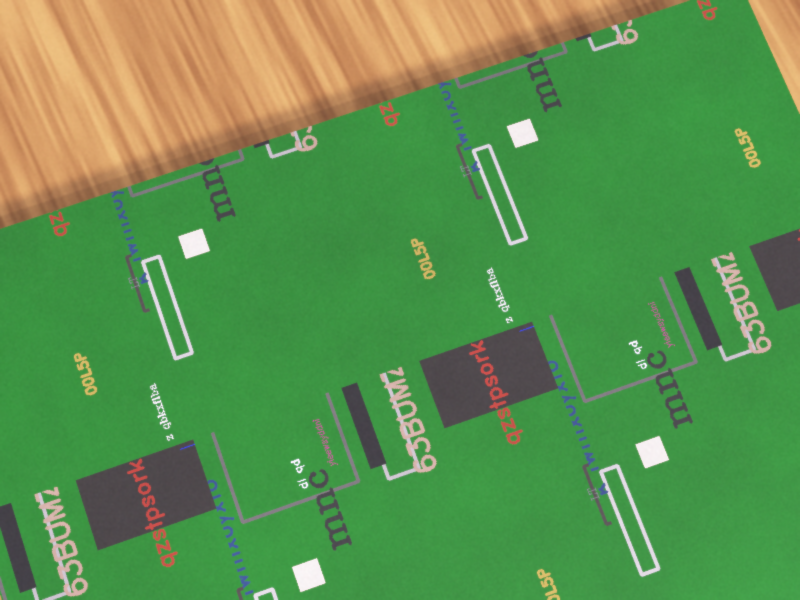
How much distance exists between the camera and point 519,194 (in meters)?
0.486

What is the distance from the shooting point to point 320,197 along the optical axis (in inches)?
19.11

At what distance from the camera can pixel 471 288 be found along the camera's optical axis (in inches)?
18.84

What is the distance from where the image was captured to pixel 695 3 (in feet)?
1.647

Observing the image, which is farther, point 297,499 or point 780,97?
point 780,97

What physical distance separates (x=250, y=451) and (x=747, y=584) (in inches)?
5.03

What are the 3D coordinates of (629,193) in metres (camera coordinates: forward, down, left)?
(0.486, -0.028, -0.060)

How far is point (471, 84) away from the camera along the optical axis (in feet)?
1.624

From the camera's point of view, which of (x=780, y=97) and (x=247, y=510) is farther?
(x=780, y=97)

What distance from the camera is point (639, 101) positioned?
494 millimetres

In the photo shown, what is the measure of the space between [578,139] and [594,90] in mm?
15

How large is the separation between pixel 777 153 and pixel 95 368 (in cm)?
18.7

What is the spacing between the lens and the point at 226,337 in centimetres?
47.4

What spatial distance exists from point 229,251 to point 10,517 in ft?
0.287

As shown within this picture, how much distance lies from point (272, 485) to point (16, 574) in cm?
6.7

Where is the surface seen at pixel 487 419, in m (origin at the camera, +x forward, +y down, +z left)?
(0.469, 0.030, -0.022)

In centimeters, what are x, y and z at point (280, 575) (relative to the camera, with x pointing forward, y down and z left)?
(45.7, 6.8, 3.0)

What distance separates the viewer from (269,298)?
47.7cm

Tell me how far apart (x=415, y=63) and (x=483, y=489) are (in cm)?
12.4

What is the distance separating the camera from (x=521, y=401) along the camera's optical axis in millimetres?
470
